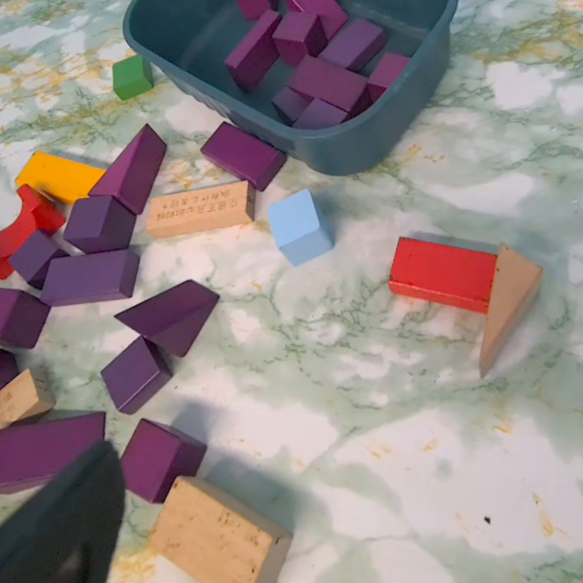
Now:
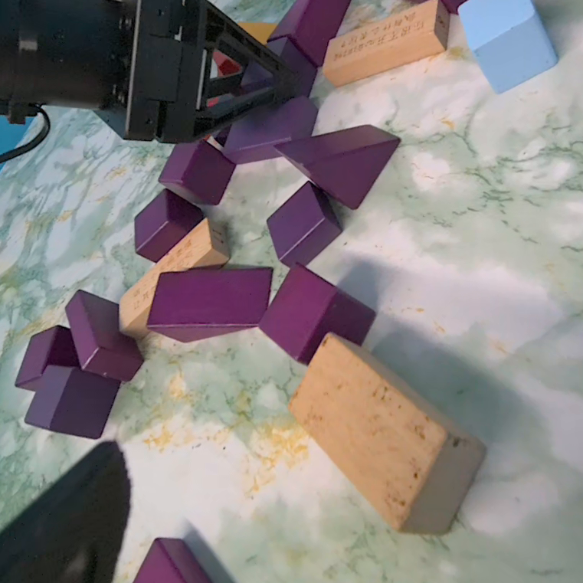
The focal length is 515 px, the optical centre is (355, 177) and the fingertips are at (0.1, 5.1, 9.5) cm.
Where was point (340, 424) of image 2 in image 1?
[194, 547]
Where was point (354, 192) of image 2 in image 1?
[182, 343]
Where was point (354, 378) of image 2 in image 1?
[202, 510]
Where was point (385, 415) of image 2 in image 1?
[229, 533]
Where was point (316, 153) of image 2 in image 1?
[152, 321]
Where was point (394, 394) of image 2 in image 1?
[234, 516]
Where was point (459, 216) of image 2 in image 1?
[268, 364]
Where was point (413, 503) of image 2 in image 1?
out of view
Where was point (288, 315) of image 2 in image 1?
[139, 465]
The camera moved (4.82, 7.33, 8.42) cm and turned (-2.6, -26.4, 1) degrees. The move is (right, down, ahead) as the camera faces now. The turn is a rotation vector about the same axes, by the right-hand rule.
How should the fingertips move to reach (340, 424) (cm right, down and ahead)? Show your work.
Same point in image 1: (194, 547)
Lens distortion: small
Without the rotation = (194, 547) rotated by (2.6, 26.4, -1) degrees = (444, 503)
Parallax in x = 444 - 340 = 104 px
Pixels from centre = 444 - 355 = 89 px
Depth = (focal length × move right - pixels from centre × move ahead) / parallax = (515 × 4.82 - 89 × 8.42) / 104 = (2482.3 - 749.38) / 104 = 1732.92 / 104 = 16.7 cm
Right of the camera ≈ -0.5 cm
Down from the camera ≈ 7.5 cm
From the fingertips = (right, down, depth) - fingertips = (-0.5, 7.5, 16.7) - (0.1, 5.1, 9.5) = (-0.6, 2.4, 7.2) cm
Between the fingers? no
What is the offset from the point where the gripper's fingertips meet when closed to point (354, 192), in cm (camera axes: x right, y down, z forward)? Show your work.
Same point in image 1: (182, 343)
Lens distortion: small, but non-square pixels can throw off triangulation
Estimated depth ≈ 24.5 cm
Right of the camera = (x - centre x) × depth / focal length = (354 - 355) × 24.5 / 515 = 0.0 cm
Down from the camera = (y - centre y) × depth / focal length = (192 - 177) × 24.5 / 515 = 0.7 cm
From the fingertips = (right, down, depth) - fingertips = (0.0, 0.7, 24.5) - (0.1, 5.1, 9.5) = (-0.1, -4.4, 15.0) cm
Between the fingers? no
